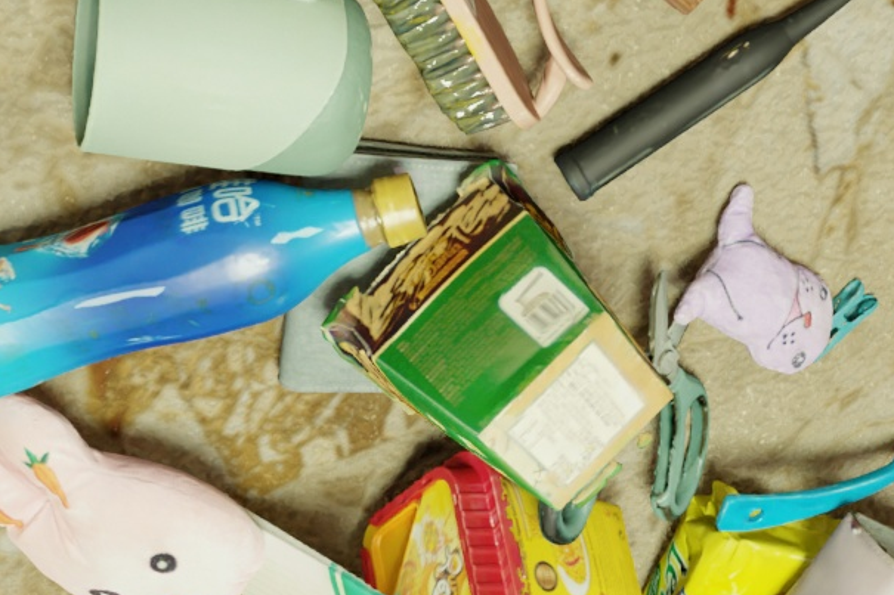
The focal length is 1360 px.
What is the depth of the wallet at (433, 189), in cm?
66.1
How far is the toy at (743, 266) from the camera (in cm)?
73.8
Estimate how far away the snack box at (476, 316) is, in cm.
63.0
